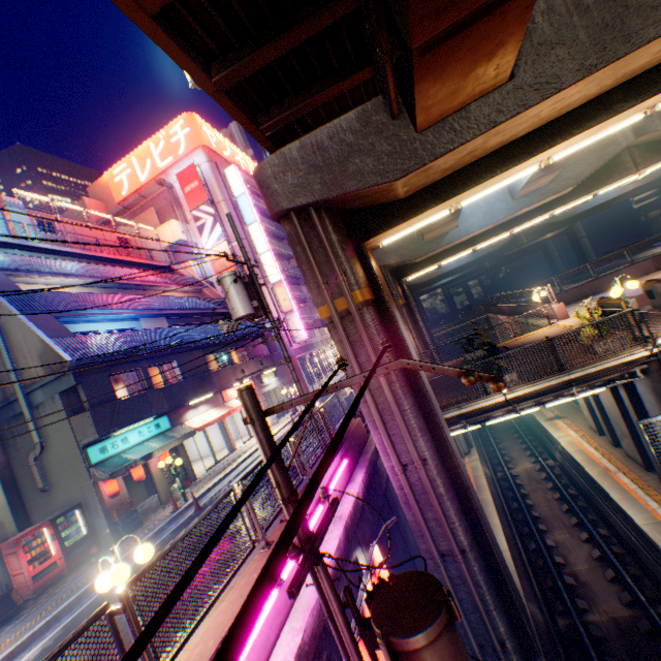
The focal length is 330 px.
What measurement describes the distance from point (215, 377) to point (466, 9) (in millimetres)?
19921

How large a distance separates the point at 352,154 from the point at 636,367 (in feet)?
35.6

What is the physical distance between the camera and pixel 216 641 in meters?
4.29

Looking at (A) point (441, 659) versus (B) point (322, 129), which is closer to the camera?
(A) point (441, 659)

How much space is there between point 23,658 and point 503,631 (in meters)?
12.1

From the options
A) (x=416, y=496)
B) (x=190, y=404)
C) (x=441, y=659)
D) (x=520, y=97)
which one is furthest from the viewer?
(x=190, y=404)

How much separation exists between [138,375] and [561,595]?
67.7 feet

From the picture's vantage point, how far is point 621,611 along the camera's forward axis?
411 inches

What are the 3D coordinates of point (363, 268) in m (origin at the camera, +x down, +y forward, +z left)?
(-1.84, 9.71, -0.96)

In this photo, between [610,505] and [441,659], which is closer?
[441,659]

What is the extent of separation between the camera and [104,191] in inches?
1538

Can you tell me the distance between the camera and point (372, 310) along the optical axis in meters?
9.09

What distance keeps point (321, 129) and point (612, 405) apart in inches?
641

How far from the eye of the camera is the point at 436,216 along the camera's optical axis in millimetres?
9727

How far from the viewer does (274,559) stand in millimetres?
807

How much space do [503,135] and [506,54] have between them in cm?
180

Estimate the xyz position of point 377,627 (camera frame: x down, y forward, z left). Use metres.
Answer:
(3.05, 3.40, -0.48)

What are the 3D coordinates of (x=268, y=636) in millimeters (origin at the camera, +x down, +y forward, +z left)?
(4582, 4945, 935)

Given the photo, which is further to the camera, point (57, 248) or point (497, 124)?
point (57, 248)

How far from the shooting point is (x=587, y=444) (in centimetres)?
1750

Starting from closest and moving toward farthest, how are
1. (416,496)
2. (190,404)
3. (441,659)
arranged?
(441,659)
(416,496)
(190,404)

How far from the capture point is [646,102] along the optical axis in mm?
7715

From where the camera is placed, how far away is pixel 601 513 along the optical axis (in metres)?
14.6
